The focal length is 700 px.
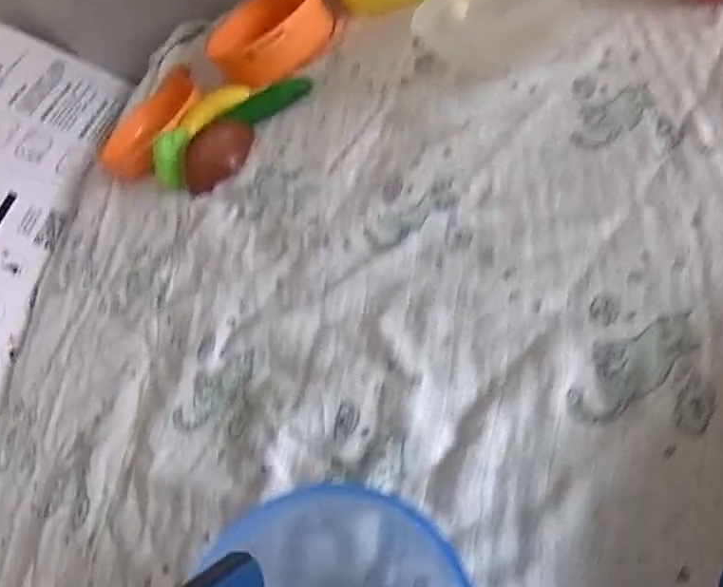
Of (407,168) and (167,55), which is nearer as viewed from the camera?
(407,168)

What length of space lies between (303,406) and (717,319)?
6.35 inches

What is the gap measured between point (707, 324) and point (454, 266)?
10.8 centimetres

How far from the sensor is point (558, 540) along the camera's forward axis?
0.652ft

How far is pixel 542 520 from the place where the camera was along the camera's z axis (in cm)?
20.5

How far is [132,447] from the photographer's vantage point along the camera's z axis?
1.087 ft

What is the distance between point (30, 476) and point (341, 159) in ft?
0.839

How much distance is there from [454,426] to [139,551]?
15.8cm

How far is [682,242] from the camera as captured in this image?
24.0cm

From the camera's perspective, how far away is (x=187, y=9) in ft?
2.169

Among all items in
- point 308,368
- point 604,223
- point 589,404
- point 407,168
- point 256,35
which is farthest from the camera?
point 256,35

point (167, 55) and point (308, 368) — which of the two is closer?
point (308, 368)

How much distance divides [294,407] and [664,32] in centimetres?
25.0

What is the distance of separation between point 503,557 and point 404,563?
0.114ft

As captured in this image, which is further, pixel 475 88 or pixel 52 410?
pixel 52 410

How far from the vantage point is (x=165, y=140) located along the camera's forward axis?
44.4cm

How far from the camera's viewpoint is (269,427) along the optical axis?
0.937 feet

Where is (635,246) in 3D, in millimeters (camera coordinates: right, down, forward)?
(101, -19, 249)

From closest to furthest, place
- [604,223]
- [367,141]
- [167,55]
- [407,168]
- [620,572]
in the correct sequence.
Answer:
[620,572], [604,223], [407,168], [367,141], [167,55]

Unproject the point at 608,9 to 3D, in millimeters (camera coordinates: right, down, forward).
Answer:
(126, -158, 345)

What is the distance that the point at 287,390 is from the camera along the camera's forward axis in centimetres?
29.1

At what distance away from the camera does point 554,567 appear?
0.194 metres

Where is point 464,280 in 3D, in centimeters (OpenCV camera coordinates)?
(4.1, -0.5, 28.1)
